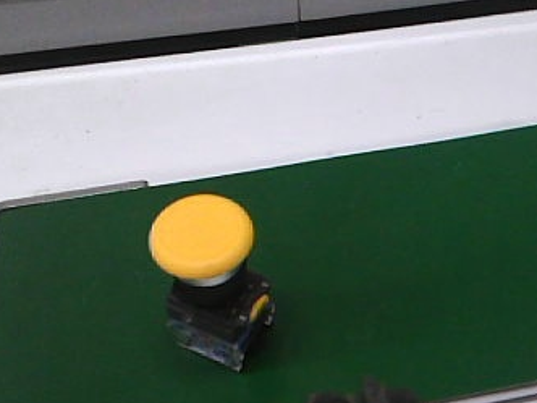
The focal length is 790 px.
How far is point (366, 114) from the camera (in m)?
0.533
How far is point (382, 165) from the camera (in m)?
0.412
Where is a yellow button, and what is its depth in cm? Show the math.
Pixel: (201, 237)
Endpoints: (149, 237), (253, 237)
Apparent size = 253 - 149 = 104 px
True size ≈ 3.8 cm
Distance from the camera = focal length * true size / apparent size = 790 * 3.8 / 104 = 28.9 cm
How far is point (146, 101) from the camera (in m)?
0.539
